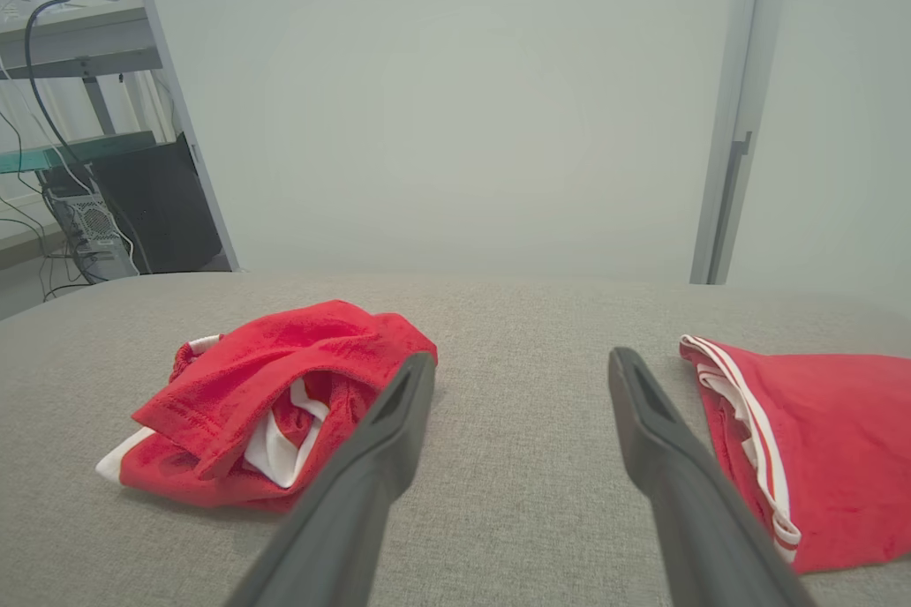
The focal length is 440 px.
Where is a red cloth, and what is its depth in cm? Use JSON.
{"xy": [270, 393], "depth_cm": 20.8}
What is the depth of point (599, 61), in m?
0.673
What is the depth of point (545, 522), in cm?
22.7
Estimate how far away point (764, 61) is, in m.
0.636
